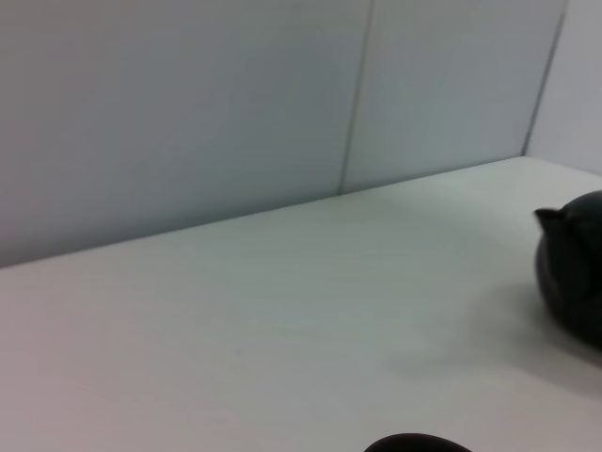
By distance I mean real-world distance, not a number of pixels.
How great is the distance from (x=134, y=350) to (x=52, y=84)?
180 millimetres

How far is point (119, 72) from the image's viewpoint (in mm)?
391

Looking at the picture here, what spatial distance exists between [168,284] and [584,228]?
25.2cm

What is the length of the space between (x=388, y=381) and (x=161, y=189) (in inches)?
9.35

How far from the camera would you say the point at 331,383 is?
11.75 inches

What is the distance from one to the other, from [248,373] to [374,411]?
2.64 inches

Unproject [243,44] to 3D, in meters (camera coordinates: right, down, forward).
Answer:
(-0.040, -0.143, 0.449)

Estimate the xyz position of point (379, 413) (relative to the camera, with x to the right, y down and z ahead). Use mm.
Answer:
(41, 91, 281)

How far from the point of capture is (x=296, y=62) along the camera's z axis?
1.610 feet

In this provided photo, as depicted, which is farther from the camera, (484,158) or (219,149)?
(484,158)

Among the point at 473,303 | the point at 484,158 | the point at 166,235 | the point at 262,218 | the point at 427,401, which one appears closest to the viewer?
the point at 427,401

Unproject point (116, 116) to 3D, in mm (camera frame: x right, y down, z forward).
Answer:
(-124, -78, 401)

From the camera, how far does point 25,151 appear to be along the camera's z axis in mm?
370

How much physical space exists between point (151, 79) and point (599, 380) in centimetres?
34.5

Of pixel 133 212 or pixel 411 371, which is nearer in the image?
pixel 411 371

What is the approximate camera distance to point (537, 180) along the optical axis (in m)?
0.74

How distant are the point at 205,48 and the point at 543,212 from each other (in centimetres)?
26.3

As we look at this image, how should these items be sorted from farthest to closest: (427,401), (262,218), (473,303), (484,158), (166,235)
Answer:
(484,158)
(262,218)
(166,235)
(473,303)
(427,401)

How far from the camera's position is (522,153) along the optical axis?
0.87m

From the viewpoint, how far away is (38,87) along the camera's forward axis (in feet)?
1.18

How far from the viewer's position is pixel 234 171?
490mm

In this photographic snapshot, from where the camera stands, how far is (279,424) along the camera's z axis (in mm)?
267

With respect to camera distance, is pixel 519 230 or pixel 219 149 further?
pixel 519 230
